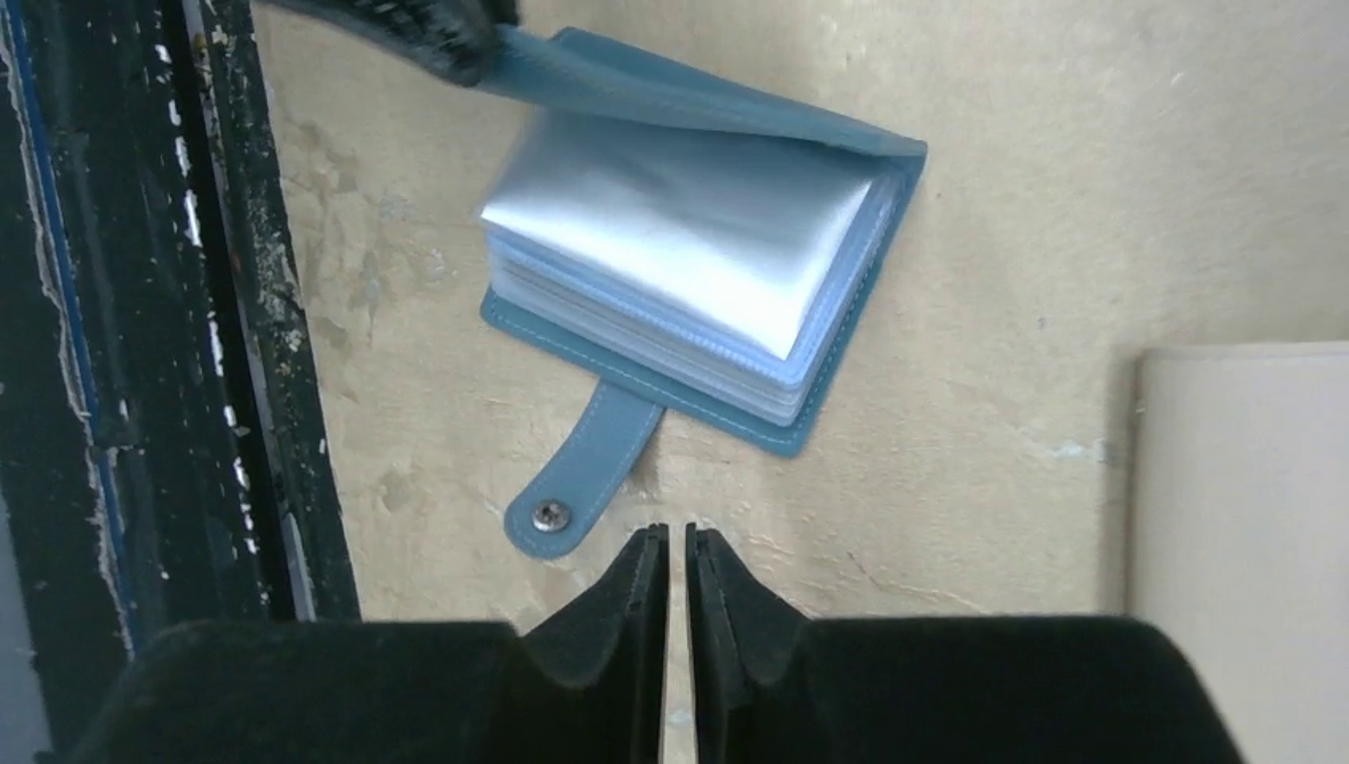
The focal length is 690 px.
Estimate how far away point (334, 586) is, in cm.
25.5
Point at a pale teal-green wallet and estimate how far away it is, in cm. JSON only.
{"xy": [648, 96], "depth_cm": 13.2}
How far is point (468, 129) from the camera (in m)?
0.212
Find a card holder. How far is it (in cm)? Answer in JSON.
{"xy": [695, 207], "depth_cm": 16.4}
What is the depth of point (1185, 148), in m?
0.165
